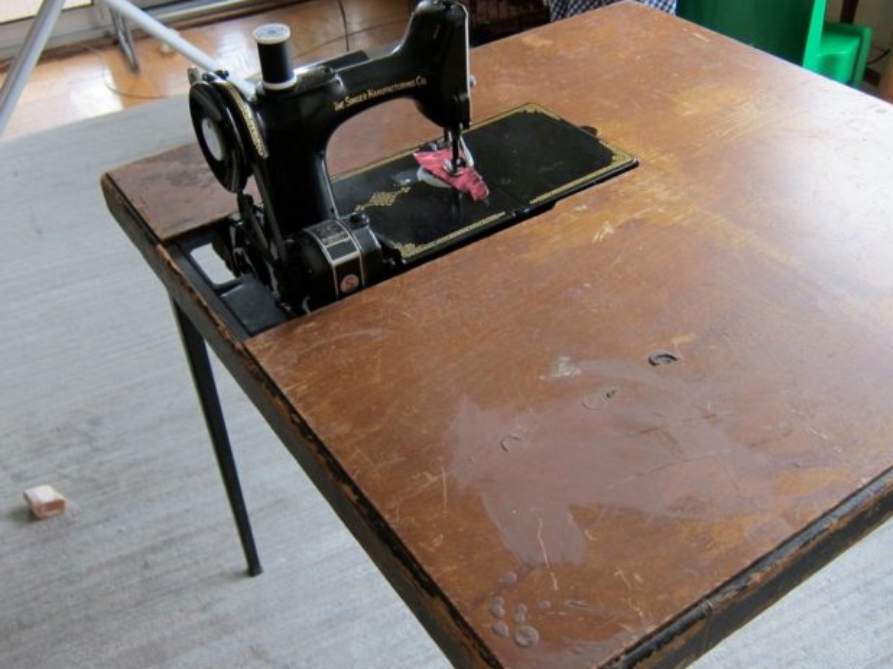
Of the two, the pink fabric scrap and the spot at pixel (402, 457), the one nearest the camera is the spot at pixel (402, 457).
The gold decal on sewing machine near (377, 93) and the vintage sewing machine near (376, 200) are 11.0 cm apart.
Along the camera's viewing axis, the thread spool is 111.0 cm out.
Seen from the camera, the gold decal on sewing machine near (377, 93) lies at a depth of 119.6 cm.
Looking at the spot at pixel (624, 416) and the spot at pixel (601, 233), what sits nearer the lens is the spot at pixel (624, 416).
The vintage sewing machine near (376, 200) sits 127.2 cm from the camera.
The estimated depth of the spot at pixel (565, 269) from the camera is 120.1 cm.
